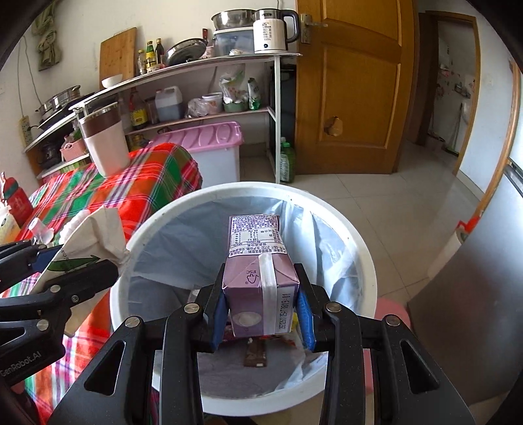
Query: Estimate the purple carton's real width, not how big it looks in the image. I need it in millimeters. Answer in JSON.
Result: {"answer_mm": 35}
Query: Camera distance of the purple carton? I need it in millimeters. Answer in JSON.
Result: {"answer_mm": 91}
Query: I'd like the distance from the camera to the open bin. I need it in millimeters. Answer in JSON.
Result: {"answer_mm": 159}
